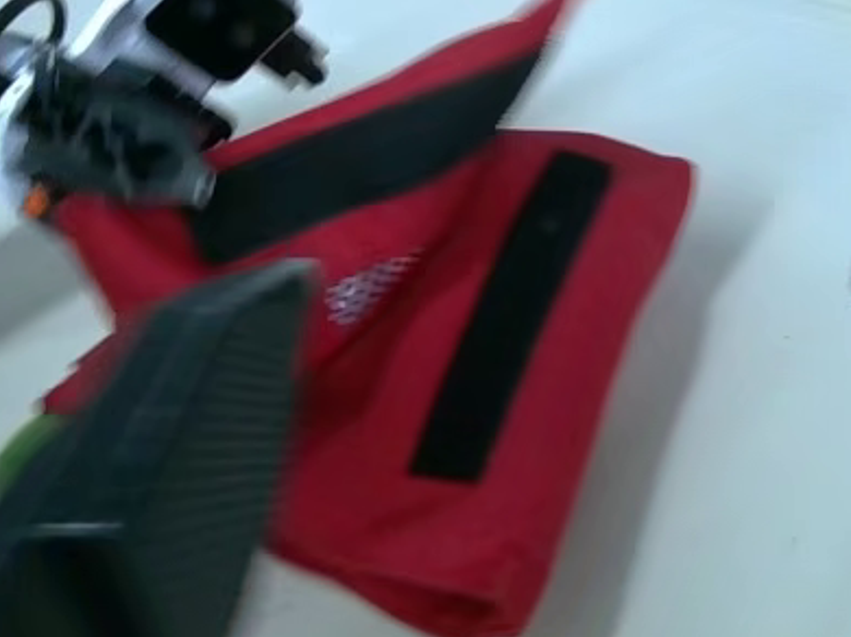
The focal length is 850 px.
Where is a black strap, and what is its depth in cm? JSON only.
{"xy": [550, 227], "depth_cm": 27.5}
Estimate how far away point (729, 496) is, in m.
0.243
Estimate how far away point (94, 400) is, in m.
0.067
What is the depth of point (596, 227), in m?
0.274
